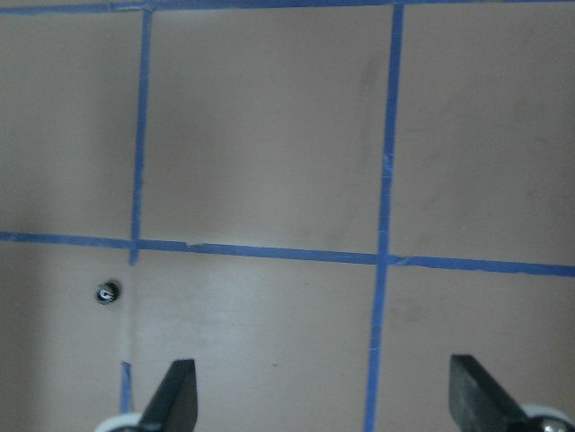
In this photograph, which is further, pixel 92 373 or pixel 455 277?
pixel 92 373

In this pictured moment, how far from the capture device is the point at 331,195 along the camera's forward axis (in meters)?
0.393

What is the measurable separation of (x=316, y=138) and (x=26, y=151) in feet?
0.997

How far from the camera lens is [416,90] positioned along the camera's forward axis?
0.379m

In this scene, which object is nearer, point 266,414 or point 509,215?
point 509,215

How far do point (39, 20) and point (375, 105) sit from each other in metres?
0.354

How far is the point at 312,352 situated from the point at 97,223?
0.251m

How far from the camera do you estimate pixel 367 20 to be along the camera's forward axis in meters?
0.383

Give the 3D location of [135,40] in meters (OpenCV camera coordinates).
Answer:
(-0.153, -0.175, 0.415)

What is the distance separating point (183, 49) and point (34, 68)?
0.163 m

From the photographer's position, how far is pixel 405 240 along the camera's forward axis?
0.385m

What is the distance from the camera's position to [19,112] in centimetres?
43.6

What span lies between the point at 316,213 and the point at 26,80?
33.3 centimetres

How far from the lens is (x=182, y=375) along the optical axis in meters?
0.132

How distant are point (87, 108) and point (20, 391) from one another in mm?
310

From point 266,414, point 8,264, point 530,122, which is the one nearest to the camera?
point 530,122

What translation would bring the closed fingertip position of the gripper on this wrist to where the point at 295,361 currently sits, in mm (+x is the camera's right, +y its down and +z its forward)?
(-6, 82, 243)

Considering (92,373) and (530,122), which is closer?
(530,122)

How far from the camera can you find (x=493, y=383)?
12.2 cm

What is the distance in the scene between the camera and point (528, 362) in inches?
14.70

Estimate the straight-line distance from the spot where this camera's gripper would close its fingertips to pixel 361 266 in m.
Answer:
0.238

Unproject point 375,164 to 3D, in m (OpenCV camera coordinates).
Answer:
(0.079, -0.048, 0.386)

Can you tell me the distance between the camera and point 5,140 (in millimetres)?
439

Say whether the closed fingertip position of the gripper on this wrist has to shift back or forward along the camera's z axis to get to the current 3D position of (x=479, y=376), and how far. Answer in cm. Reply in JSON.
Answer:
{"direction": "back", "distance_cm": 3.4}

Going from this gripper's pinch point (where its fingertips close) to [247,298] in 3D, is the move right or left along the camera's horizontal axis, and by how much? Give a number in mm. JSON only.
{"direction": "left", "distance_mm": 53}

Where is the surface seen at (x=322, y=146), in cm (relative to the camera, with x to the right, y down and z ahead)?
(3.1, -6.6, 39.3)

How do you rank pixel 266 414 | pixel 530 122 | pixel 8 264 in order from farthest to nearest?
pixel 8 264 > pixel 266 414 > pixel 530 122
